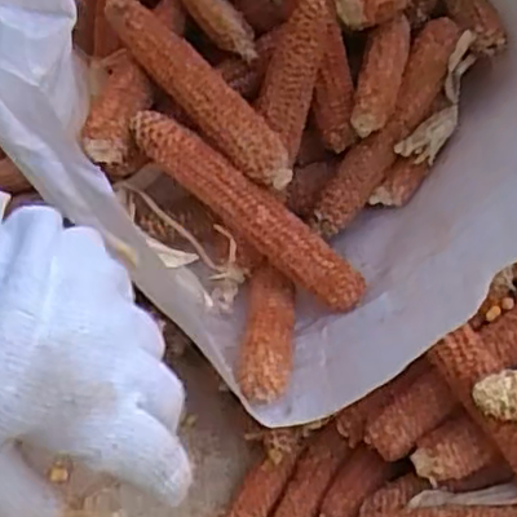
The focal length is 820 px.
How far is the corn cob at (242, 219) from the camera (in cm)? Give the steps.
Edge pixels: (133, 119), (359, 300)
True size ≈ 17.4 cm
Apparent size = √((359 − 133)² + (300 − 119)²) = 290 px
Depth = focal length × true size / apparent size = 820 × 17.4 / 290 = 49.2 cm
